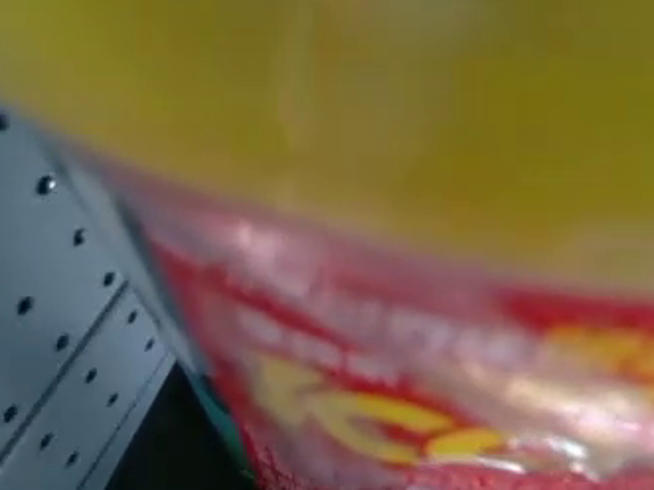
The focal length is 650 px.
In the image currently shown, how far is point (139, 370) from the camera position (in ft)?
0.809

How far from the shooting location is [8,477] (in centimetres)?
19.6

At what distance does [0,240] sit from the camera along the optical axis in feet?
0.538

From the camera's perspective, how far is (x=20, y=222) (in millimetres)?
168

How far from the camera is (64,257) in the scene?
0.187 m

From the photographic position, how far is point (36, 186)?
0.556 feet

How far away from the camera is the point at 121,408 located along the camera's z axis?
0.244m

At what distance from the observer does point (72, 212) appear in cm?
18.4

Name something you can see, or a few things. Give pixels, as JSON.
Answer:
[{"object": "chip can", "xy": [477, 396]}]
